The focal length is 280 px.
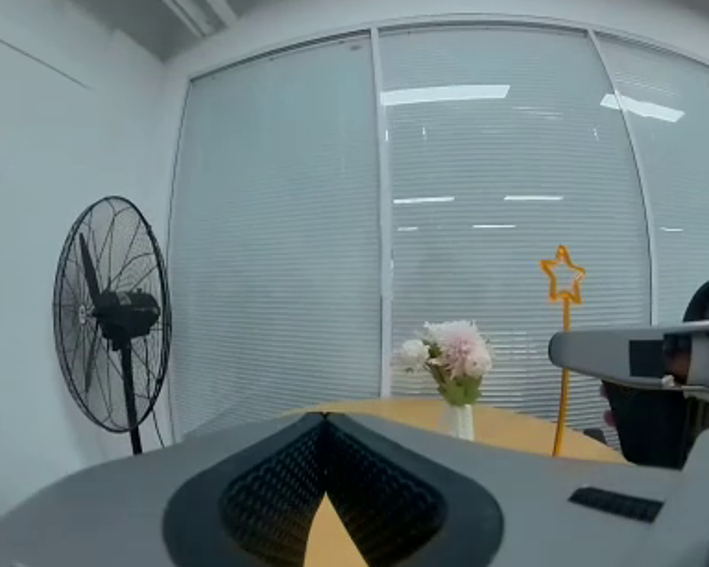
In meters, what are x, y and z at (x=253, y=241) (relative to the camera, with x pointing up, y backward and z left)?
(0.189, -1.178, 0.445)

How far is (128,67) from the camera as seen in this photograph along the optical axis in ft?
3.537

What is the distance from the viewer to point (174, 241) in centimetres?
127.1

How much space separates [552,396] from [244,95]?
1.966 m

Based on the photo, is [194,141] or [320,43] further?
[194,141]

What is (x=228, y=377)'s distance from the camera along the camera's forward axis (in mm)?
1188

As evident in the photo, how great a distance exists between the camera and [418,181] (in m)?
1.052

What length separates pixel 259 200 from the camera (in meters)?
1.179

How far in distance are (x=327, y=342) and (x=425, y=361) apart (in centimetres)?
73.7

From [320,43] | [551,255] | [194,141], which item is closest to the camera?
[551,255]

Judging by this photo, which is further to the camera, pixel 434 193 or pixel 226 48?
pixel 226 48

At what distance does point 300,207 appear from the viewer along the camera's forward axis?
1.140 metres

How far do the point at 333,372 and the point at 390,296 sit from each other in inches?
15.00

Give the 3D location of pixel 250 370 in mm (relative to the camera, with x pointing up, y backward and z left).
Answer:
(-392, -1166, 461)

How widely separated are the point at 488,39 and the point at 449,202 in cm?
87.0

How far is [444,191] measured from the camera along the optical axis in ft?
3.390

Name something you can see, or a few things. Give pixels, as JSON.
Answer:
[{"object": "star stick", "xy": [562, 279]}]

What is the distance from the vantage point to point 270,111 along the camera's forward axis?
1.185 metres
